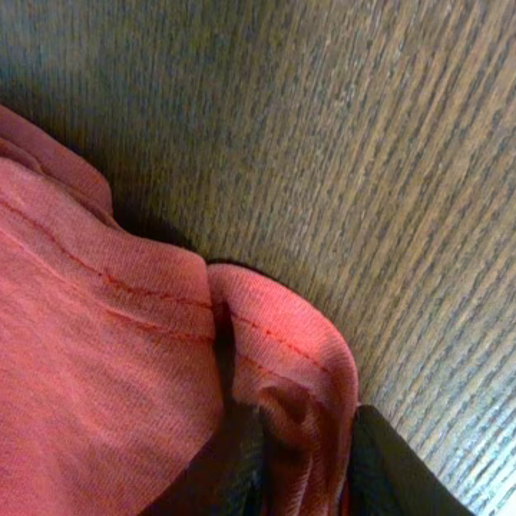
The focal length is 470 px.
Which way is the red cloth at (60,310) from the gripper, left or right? left
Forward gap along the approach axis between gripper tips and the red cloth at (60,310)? approximately 1.4 cm
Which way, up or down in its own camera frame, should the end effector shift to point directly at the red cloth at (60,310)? up
